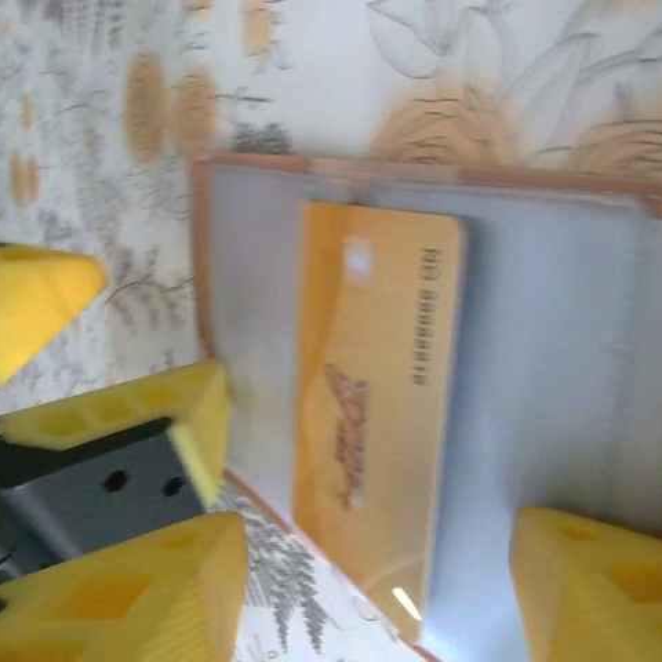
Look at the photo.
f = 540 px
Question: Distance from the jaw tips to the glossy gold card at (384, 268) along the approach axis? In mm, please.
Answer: 34 mm from the fingertips.

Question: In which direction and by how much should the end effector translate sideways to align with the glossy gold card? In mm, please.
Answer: My estimate is 1 mm right.

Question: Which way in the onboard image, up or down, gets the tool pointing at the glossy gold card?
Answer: It has to go up to point at the glossy gold card.

